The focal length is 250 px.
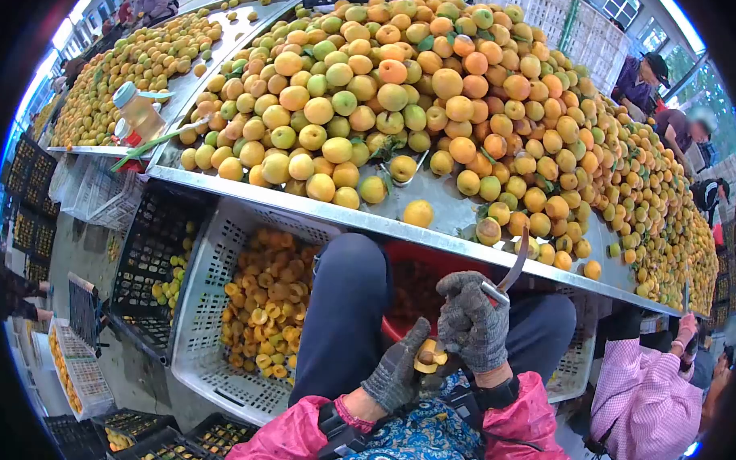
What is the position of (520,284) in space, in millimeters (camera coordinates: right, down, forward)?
(412, 144, 573)

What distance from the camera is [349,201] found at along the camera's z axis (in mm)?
397

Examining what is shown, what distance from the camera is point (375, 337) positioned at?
338 mm

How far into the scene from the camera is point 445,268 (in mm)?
814

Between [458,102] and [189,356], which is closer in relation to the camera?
[458,102]

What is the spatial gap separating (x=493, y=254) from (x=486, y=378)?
0.203 m

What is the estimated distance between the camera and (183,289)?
1.623 feet

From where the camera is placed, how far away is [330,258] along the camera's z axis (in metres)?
0.340

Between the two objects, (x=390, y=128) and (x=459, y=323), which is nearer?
(x=459, y=323)

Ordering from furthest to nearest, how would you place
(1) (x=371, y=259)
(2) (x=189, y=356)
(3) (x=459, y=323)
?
(2) (x=189, y=356) → (1) (x=371, y=259) → (3) (x=459, y=323)

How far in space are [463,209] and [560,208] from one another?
20.8cm

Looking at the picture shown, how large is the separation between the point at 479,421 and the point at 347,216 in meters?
0.359

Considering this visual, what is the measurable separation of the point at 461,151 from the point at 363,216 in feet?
0.726

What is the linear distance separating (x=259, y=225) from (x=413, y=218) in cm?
54.7

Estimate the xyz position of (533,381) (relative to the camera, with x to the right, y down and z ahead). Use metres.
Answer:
(0.224, 0.204, 0.235)

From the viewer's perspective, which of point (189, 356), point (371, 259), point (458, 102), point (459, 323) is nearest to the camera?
point (459, 323)

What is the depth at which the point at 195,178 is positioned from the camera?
37.9 centimetres

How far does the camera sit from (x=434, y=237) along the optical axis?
1.206 ft

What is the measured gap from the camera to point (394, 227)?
0.370 metres

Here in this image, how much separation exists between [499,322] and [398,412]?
0.751 feet

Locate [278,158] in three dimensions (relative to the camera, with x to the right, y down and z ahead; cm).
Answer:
(-14.4, -11.6, 37.0)

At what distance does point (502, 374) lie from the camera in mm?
233
